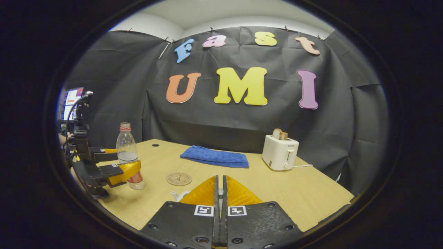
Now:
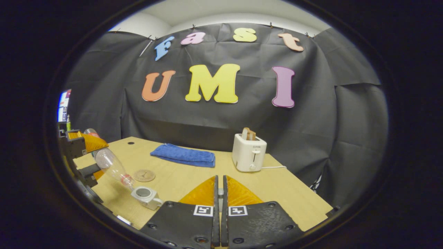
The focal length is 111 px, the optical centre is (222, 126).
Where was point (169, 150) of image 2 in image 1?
[200, 152]
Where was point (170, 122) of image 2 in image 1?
[198, 124]
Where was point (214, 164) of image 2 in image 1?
[248, 164]
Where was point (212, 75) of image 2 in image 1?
[240, 78]
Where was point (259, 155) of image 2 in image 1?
[293, 153]
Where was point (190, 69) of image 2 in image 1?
[217, 71]
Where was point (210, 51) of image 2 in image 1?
[235, 54]
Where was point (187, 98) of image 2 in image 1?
[215, 100]
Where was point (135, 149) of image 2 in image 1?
[162, 152]
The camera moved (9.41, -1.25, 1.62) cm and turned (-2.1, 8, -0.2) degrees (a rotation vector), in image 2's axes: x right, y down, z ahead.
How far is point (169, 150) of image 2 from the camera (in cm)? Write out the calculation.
In image 1: (200, 152)
Lens distortion: too large to triangulate
Depth ~ 56.4 cm
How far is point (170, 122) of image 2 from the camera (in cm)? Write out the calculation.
In image 1: (198, 124)
Lens distortion: too large to triangulate
Depth ~ 69.3 cm
